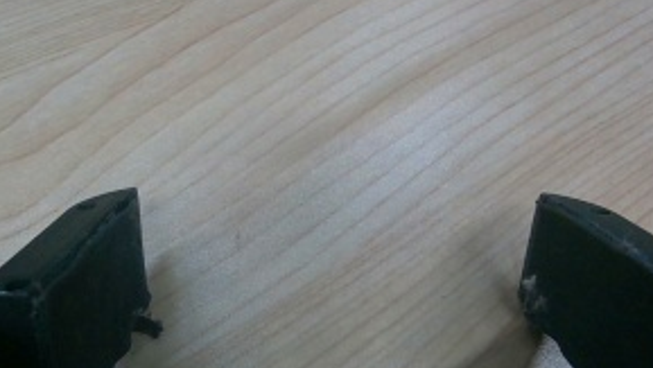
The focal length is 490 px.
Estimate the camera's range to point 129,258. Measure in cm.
7.8
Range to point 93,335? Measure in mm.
66
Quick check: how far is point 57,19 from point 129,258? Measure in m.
0.089
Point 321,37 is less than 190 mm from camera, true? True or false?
True.
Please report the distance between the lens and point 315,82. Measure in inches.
5.0
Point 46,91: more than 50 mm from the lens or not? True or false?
True.
